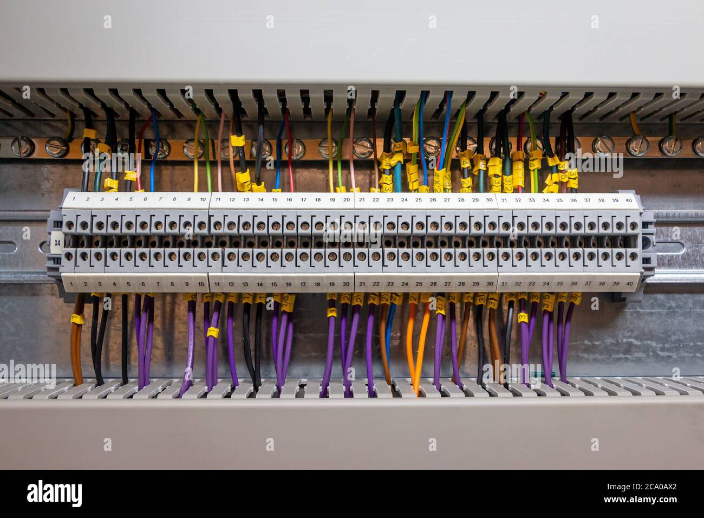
Any idea how wide the green wire near x=454, y=137 is?
0.1 inches

To grasp the orange wire near x=421, y=349, what opening width is needed?
0.1 inches

How wide does the black wire near x=100, y=345 measure?
0.1 inches

